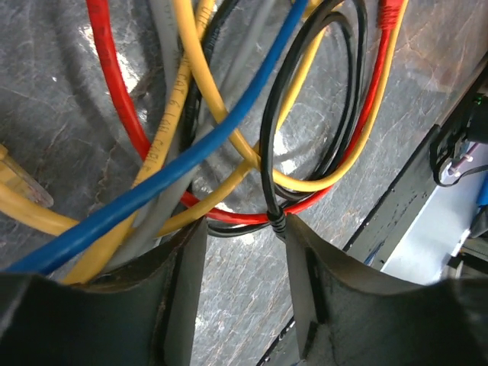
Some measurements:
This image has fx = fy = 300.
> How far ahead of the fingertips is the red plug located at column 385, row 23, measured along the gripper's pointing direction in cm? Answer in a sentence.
Along the gripper's pointing direction, the red plug located at column 385, row 23 lies ahead of the fingertips by 14.4 centimeters.
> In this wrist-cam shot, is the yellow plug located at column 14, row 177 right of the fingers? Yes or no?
No.
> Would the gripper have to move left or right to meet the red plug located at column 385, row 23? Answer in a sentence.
To grasp the red plug located at column 385, row 23, the jaws have to slide right.
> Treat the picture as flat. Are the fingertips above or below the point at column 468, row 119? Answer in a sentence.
The fingertips appear below the point at column 468, row 119 in the picture.
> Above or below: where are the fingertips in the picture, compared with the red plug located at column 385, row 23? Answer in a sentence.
In the picture, the fingertips are below the red plug located at column 385, row 23.
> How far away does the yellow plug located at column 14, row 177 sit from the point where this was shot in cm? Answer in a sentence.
The yellow plug located at column 14, row 177 appears at a camera distance of 9.7 centimeters.
